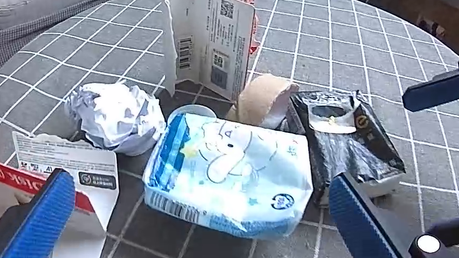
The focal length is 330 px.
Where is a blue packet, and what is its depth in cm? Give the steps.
Pixel: (238, 179)
Opposite edges: (147, 161), (311, 194)
Span in pixels = √((311 - 147)² + (194 - 161)²) = 167 px
Real span ≈ 7.9 cm
Distance from the camera = focal length · real span / span in pixels = 330 · 7.9 / 167 = 15.6 cm
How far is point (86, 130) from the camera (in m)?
0.163
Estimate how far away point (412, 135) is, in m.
0.196
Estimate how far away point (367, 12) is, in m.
0.355
